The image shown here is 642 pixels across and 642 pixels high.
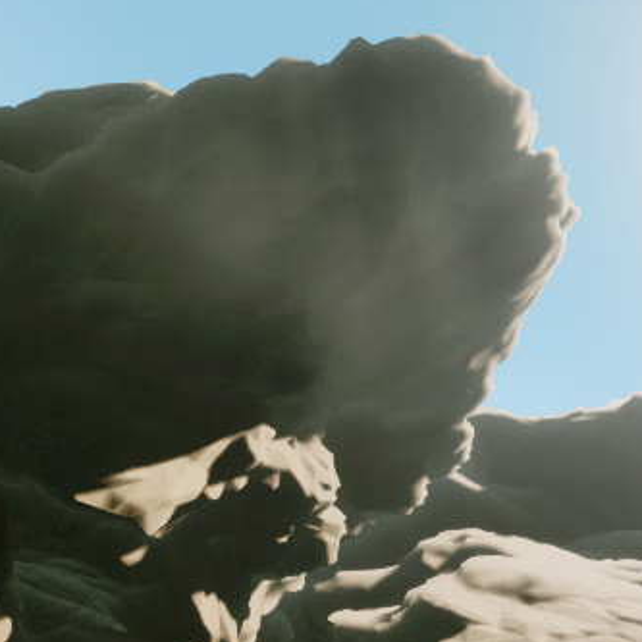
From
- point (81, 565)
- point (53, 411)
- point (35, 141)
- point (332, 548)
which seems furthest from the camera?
point (35, 141)

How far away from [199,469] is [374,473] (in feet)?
59.3

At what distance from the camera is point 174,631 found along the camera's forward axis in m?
15.6

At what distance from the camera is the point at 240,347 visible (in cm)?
1688

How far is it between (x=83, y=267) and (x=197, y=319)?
198 inches

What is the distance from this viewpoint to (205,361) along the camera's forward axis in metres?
16.8

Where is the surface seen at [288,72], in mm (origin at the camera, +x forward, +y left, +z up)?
(26148, 1395, 10185)

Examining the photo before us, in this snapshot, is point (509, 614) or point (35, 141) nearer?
point (509, 614)

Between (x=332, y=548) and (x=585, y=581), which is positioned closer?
(x=332, y=548)

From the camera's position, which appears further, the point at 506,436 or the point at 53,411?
the point at 506,436

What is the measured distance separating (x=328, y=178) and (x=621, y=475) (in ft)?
124

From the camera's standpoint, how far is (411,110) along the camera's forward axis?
23.4 m

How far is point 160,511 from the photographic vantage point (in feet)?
42.8

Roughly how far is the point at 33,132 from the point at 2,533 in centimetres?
2466

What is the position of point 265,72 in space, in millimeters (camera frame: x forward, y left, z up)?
(26574, 2390, 10368)

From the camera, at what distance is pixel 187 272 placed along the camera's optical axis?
67.5ft

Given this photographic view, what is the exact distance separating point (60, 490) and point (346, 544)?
37468 millimetres

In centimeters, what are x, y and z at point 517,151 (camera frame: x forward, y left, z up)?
(2969, -910, 781)

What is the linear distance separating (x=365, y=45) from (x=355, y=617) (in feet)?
74.8

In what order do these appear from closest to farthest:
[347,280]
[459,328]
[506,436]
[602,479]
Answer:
[347,280]
[459,328]
[602,479]
[506,436]

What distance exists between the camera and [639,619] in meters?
19.2

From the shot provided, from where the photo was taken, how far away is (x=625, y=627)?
18683 mm

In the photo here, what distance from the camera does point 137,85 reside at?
43564 mm
